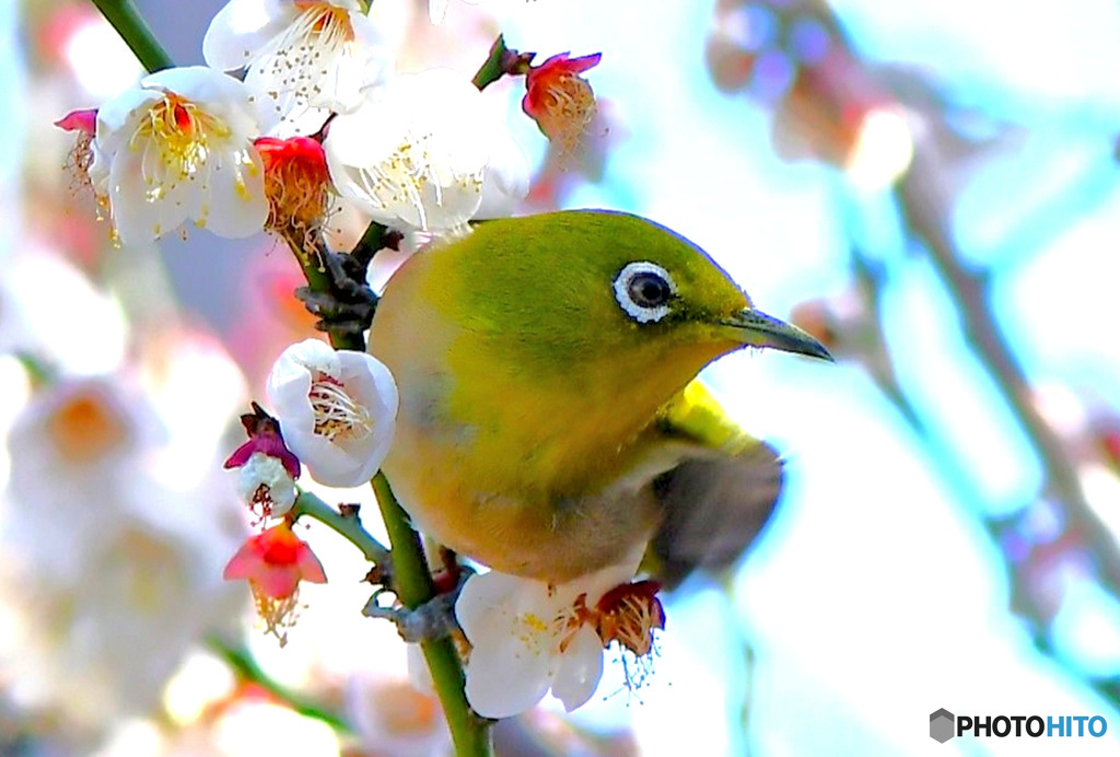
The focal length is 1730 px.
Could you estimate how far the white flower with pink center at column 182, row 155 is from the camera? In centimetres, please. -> approximately 19.4 centimetres
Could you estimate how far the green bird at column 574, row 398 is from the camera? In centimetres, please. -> approximately 23.1 centimetres
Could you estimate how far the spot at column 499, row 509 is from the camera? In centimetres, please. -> approximately 23.7 centimetres
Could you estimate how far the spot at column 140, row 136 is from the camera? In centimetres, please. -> approximately 19.3 centimetres
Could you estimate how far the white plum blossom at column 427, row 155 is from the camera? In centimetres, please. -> approximately 20.6 centimetres
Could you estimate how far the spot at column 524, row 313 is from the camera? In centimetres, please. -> approximately 23.6 centimetres
